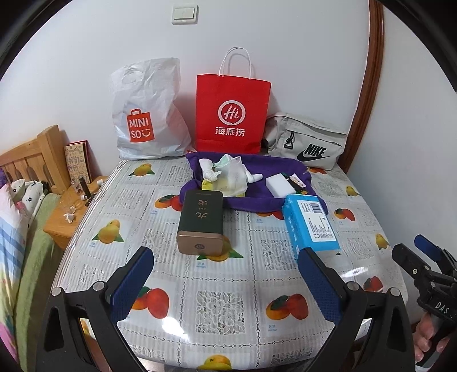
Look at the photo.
Which way should the camera turn, left or right, for the grey Nike pouch to leave the frame before whatever is at the centre of the current view does? Format: JSON
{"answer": "left"}

With only the camera's flash as light, would the grey Nike pouch receive less flash light than the blue tissue pack? Format: JSON
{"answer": "yes"}

A helper must lay a rope straight from the camera to one object. Which requires the shortest rope, the blue tissue pack or the grey Nike pouch? Format: JSON
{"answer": "the blue tissue pack"}

Which half of the photo, right or left, would you crop off to get rid of the grey Nike pouch? Format: JSON
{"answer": "right"}

Cropping away the half of the image without the white Miniso bag at (x=148, y=120), which half would be kept, left or right? Format: JSON
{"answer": "left"}

